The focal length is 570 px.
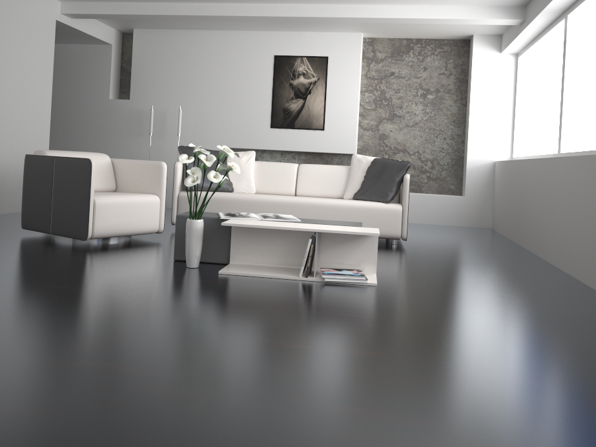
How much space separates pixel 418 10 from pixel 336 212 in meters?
2.52

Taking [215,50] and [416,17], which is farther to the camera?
[215,50]

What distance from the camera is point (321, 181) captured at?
5.85 meters

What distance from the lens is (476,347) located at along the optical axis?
2373 millimetres

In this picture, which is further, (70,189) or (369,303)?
(70,189)

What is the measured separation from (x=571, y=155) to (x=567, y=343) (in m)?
2.91

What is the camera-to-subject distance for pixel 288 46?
24.8 ft

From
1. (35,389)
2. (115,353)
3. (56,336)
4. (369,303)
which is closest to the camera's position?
(35,389)

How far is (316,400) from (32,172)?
368 centimetres

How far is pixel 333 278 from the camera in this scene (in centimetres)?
345

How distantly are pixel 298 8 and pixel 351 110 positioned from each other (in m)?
1.76

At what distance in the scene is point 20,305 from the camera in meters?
2.61

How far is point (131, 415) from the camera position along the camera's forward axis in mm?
1611

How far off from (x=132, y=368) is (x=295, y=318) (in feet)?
2.93

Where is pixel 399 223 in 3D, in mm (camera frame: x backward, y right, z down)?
(-5212, 925, -1)

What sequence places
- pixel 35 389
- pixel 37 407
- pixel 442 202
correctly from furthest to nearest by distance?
1. pixel 442 202
2. pixel 35 389
3. pixel 37 407

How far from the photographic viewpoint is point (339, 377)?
1.96 meters

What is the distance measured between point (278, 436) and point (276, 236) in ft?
7.52

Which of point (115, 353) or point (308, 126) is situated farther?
point (308, 126)

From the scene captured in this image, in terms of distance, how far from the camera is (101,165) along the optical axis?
496 cm

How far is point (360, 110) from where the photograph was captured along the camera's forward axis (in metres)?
7.77

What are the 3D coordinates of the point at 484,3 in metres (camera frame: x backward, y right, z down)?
(-5.79, 1.97, -2.32)

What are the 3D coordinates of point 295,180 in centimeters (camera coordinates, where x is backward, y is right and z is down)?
(-589, -3, -45)
